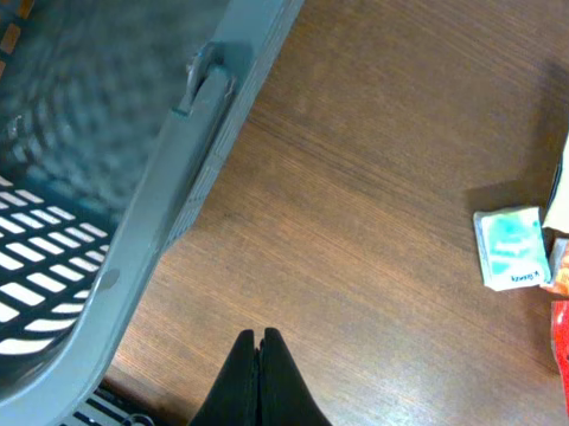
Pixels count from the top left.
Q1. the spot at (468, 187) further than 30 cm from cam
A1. yep

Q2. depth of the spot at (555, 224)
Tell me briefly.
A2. 37.8 cm or so.

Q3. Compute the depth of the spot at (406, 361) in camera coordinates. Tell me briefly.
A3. Looks like 40.8 cm.

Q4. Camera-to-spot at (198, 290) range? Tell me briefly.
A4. Maybe 40.7 cm.

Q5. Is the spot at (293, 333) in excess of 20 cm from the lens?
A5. yep

